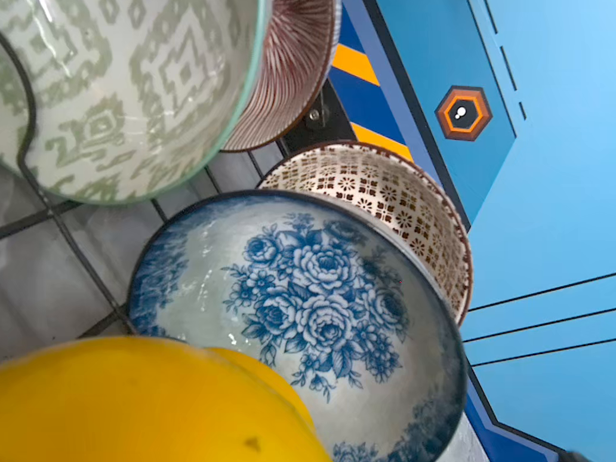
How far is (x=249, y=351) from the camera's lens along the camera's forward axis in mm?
180

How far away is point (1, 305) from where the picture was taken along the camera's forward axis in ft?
0.463

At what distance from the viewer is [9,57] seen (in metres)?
0.149

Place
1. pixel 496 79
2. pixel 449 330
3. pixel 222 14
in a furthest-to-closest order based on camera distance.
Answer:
pixel 496 79
pixel 222 14
pixel 449 330

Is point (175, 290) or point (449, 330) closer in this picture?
point (449, 330)

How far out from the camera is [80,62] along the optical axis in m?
0.164

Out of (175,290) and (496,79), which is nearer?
(175,290)

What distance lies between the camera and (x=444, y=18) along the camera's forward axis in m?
0.311

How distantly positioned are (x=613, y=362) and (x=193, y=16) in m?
0.463

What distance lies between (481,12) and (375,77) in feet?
0.313

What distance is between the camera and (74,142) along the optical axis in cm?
15.3

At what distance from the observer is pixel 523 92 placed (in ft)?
1.016

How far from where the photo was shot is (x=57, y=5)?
15.9 centimetres

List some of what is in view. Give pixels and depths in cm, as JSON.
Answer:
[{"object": "yellow bowl", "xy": [144, 456], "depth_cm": 6.5}]

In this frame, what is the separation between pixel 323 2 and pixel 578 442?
52.6 centimetres

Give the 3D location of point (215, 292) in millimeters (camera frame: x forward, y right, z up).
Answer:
(170, -37, -24)

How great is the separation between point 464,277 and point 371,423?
6.9cm

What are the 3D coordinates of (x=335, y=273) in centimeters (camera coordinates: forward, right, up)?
(16.6, 1.2, -1.6)
